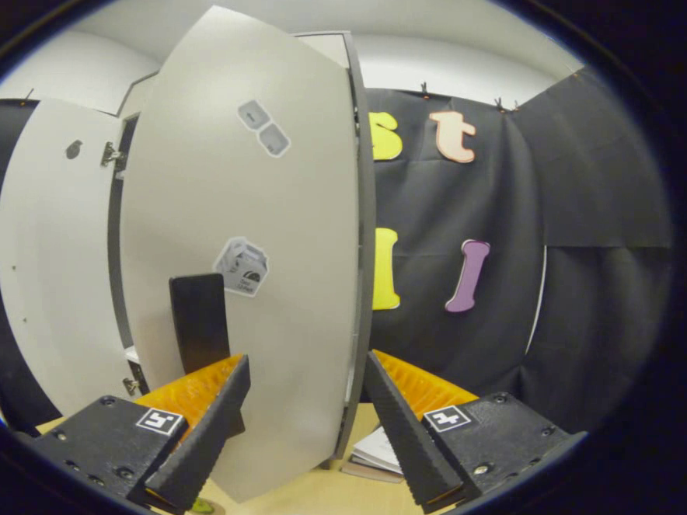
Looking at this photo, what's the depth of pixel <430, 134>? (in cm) about 82.9 centimeters
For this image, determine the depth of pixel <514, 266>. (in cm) about 81.3 centimeters
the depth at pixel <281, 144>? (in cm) about 24.1 centimeters
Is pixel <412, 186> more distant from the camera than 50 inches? no
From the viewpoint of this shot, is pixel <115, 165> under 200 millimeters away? no
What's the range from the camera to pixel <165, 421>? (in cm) about 5.1 centimeters
